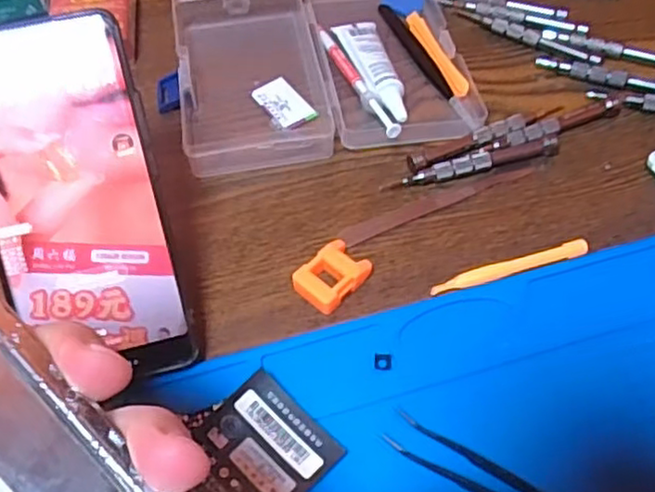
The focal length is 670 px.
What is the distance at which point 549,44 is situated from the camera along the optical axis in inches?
17.08

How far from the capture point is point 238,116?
40.7cm

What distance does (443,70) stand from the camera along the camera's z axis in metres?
0.42

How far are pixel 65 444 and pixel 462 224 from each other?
0.25 meters

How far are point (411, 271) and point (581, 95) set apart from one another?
0.17 meters

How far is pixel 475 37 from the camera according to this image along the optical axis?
44.5 cm

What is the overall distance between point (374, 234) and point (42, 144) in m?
0.17

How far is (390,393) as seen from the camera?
302 mm

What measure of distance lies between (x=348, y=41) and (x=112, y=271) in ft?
0.72

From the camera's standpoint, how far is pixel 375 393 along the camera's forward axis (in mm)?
302

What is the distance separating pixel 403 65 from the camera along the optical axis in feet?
1.41

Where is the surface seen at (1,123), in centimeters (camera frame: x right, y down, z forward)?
(-14.0, -5.3, 28.7)

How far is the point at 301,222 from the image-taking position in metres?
0.36

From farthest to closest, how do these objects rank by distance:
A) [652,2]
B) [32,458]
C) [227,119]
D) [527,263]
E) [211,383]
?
[652,2] > [227,119] > [527,263] > [211,383] > [32,458]

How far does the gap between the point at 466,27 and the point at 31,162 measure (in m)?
0.29

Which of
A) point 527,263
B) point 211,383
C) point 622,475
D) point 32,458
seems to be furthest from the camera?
point 527,263

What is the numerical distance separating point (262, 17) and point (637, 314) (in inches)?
12.36

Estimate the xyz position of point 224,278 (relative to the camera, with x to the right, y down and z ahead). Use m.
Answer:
(-0.053, 0.016, 0.345)

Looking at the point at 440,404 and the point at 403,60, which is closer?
the point at 440,404

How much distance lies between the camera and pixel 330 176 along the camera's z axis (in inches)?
15.06

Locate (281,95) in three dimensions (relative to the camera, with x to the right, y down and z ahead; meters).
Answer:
(-0.028, -0.093, 0.414)

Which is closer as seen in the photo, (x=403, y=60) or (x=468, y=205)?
(x=468, y=205)

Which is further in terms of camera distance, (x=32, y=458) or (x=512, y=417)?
(x=512, y=417)
